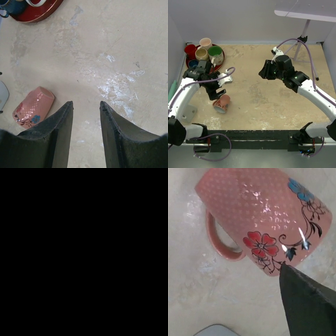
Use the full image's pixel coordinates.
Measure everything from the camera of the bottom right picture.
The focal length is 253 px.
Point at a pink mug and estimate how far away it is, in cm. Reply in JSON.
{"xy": [262, 209], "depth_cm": 19.5}
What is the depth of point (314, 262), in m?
0.291
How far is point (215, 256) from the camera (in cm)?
29.3
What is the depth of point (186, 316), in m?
0.328
